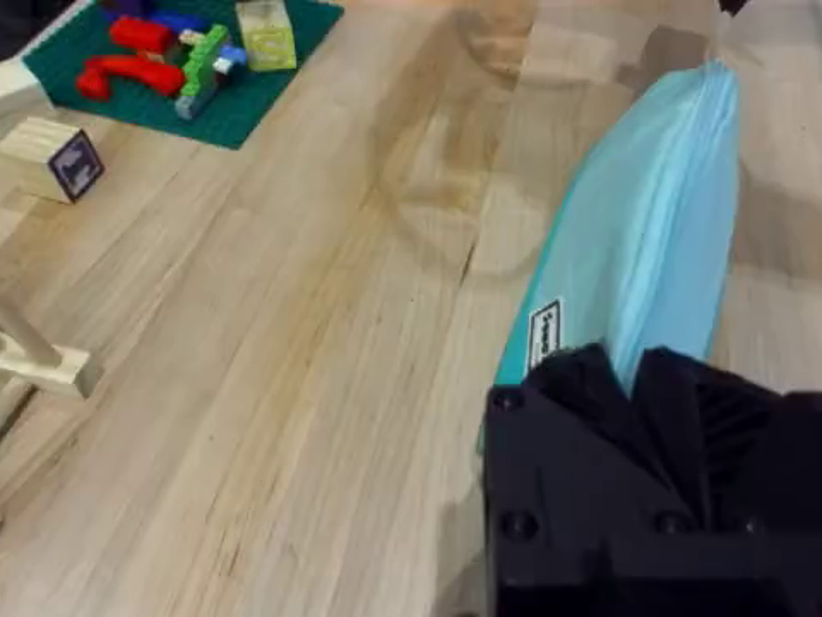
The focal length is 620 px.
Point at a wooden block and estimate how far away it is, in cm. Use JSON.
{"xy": [47, 148], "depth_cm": 31.2}
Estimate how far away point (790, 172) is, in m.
0.389
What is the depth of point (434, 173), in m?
0.363
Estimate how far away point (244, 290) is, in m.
0.307
